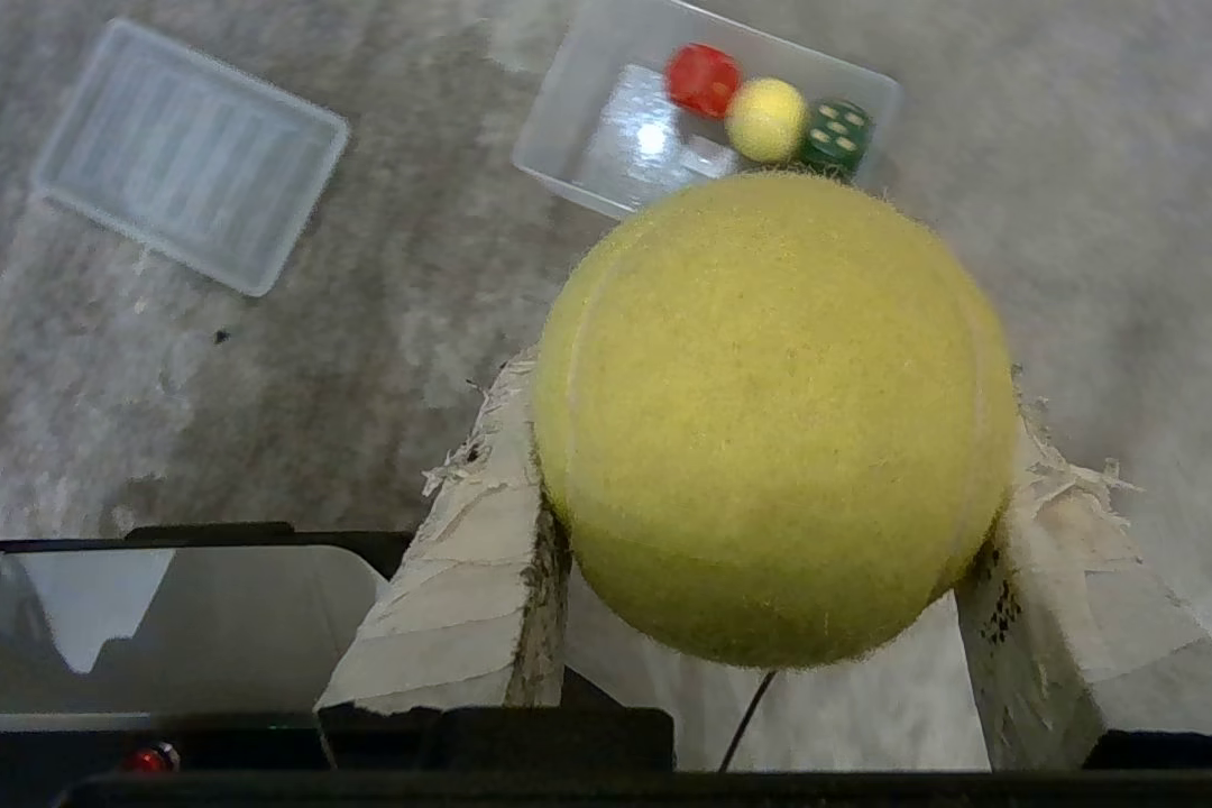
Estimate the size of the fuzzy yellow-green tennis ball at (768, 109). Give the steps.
True size ≈ 6.5 cm
Endpoints: (753, 158), (779, 79)
Size in pixels = √((779 − 753)² + (158 − 79)²) = 83 px
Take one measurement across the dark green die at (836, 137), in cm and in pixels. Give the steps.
True size ≈ 5.1 cm
Endpoints: (806, 130), (867, 146)
Size in pixels = √((867 − 806)² + (146 − 130)²) = 63 px
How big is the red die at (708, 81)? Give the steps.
True size ≈ 6.0 cm
Endpoints: (668, 63), (732, 93)
Size in pixels = √((732 − 668)² + (93 − 63)²) = 71 px
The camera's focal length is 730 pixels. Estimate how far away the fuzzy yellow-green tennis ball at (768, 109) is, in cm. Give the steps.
Depth = focal length × true size ÷ size in pixels = 730 × 6.5 ÷ 83 = 57.2 cm
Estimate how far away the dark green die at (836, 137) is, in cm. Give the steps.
Depth = focal length × true size ÷ size in pixels = 730 × 5.1 ÷ 63 = 59.1 cm
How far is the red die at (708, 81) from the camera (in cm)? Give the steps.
Depth = focal length × true size ÷ size in pixels = 730 × 6.0 ÷ 71 = 61.7 cm
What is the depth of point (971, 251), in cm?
62.6
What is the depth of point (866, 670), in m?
0.608
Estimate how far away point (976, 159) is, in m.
0.632
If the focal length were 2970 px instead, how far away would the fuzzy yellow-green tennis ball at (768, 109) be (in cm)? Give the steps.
Depth = focal length × true size ÷ size in pixels = 2970 × 6.5 ÷ 83 = 232.6 cm
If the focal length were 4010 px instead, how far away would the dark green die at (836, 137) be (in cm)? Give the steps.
Depth = focal length × true size ÷ size in pixels = 4010 × 5.1 ÷ 63 = 324.6 cm
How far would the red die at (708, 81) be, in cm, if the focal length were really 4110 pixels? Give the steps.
Depth = focal length × true size ÷ size in pixels = 4110 × 6.0 ÷ 71 = 347.3 cm
